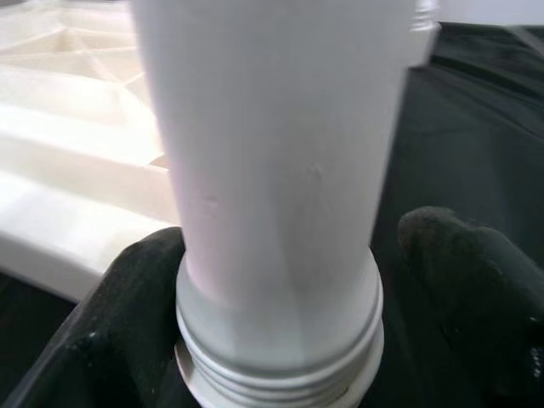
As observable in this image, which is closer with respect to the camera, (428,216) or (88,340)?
(88,340)

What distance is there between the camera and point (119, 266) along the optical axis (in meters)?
0.067

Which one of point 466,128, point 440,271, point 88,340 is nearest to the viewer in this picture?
point 88,340

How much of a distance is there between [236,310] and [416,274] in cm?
5.2

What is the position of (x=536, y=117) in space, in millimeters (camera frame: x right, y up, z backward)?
(192, 60, -249)

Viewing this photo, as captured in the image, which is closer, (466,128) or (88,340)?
(88,340)

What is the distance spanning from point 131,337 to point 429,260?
0.065 metres

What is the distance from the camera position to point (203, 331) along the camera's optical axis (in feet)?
0.211

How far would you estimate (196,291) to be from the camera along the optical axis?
66 millimetres

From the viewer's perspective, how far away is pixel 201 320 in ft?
0.213

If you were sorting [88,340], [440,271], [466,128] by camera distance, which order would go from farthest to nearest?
[466,128], [440,271], [88,340]

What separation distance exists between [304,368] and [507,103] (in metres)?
0.293

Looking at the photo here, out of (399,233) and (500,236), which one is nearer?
(500,236)

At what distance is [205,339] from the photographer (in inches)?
2.52

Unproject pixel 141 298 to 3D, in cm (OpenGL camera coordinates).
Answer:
(-2.3, -1.8, -6.2)

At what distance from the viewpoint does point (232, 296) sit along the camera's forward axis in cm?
6.1

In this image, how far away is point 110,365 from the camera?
56 millimetres

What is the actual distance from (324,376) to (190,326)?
0.086 ft

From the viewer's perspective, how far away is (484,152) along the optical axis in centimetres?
21.1

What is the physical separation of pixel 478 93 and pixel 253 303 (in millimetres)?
300

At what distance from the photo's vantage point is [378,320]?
0.072 m

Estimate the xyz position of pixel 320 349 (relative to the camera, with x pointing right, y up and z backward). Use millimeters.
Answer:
(9, -26, -60)
